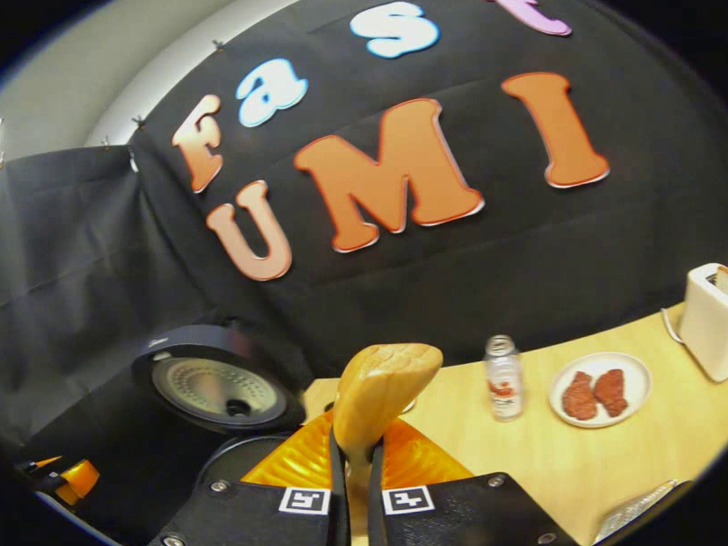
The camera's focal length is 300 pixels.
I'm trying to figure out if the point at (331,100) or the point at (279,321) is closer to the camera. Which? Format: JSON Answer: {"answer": "point at (331,100)"}
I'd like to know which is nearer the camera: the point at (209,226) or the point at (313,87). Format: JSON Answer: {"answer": "point at (313,87)"}
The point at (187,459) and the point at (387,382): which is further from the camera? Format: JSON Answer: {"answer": "point at (187,459)"}
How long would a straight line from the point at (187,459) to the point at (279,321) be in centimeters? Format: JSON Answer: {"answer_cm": 76.8}
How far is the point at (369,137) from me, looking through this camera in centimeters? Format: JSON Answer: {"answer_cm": 59.6}
